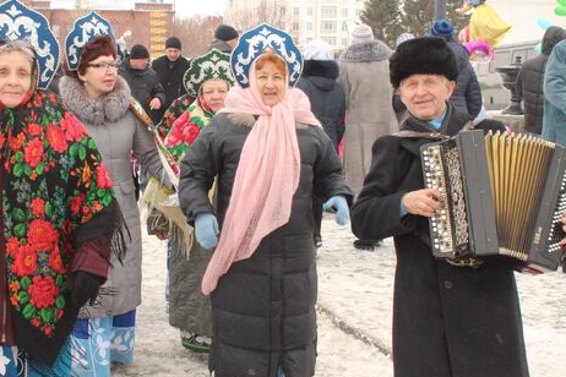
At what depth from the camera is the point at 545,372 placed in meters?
5.34

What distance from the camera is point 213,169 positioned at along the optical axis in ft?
15.3

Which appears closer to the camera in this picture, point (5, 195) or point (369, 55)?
point (5, 195)

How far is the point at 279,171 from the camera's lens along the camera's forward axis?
4461 mm

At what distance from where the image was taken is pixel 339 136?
9200 millimetres

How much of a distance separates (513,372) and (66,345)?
1.71 m

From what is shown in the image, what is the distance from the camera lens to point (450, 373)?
3316mm

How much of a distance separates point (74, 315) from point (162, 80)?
979 cm

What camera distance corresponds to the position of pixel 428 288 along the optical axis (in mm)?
3368

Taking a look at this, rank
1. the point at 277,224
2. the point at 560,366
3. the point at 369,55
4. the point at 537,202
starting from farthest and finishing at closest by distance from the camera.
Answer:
the point at 369,55 > the point at 560,366 > the point at 277,224 > the point at 537,202

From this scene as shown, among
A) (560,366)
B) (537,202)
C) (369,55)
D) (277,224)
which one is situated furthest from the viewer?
(369,55)

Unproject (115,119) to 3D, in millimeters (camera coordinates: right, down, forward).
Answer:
(-951, -394, 5127)

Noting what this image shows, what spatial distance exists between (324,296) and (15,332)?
13.1 ft

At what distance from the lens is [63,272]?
3.44 metres

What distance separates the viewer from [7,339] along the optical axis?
3.32 m

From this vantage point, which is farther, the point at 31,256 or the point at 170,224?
the point at 170,224

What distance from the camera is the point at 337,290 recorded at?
728 centimetres

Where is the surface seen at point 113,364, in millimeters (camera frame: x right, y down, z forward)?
(-1047, 1086, 5563)

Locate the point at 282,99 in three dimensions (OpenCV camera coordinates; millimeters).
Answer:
(-4, -463, 4732)

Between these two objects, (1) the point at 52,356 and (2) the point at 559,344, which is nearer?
(1) the point at 52,356

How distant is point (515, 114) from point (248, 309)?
376 inches

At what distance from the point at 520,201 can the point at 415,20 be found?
180 ft

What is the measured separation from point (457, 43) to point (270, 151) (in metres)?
5.29
